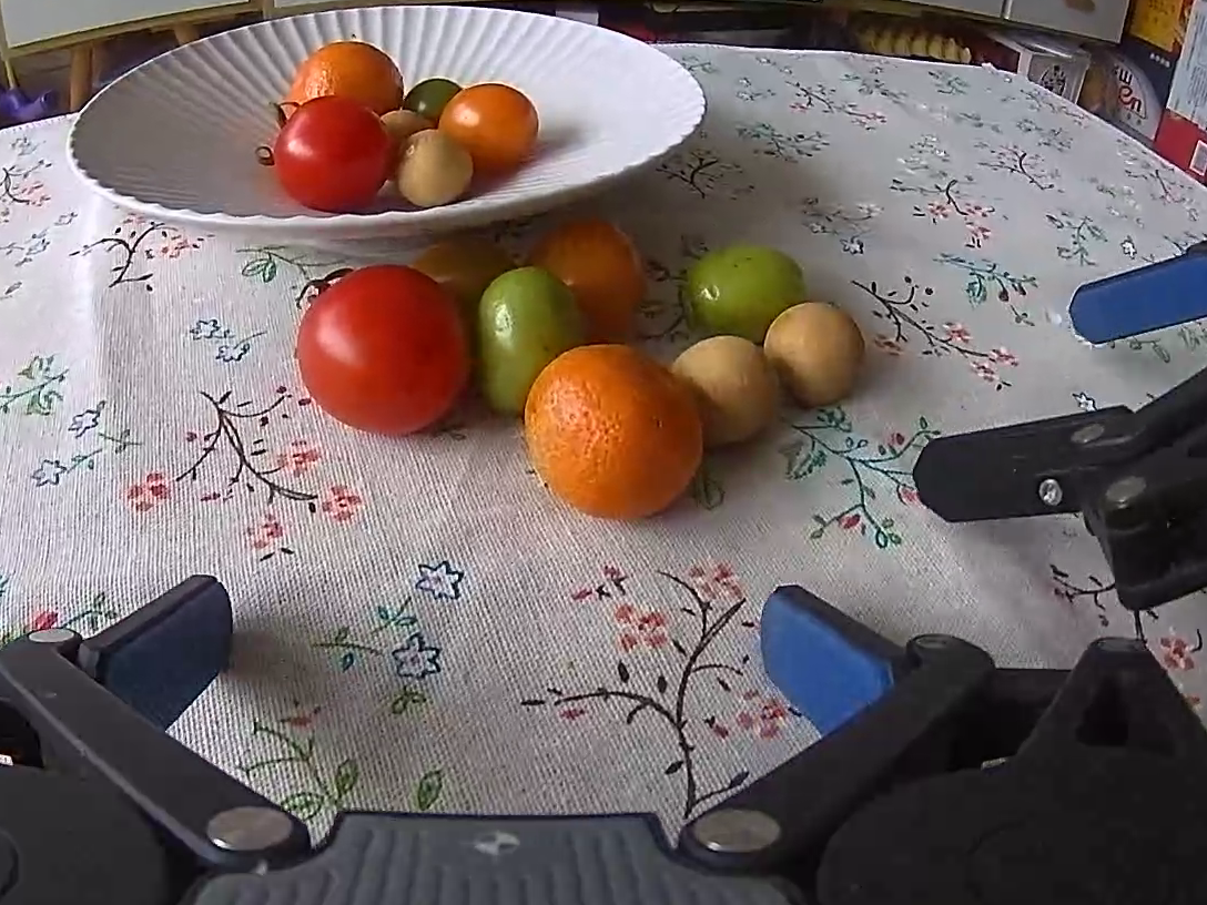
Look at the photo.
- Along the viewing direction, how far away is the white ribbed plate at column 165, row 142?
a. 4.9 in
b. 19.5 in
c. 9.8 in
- c
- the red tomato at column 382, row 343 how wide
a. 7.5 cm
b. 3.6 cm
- b
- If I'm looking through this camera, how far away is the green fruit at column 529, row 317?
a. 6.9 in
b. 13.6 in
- a
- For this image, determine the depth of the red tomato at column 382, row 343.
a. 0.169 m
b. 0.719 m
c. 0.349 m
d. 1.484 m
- a
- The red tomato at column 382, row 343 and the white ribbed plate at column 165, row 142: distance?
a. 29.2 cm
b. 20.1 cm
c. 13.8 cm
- c
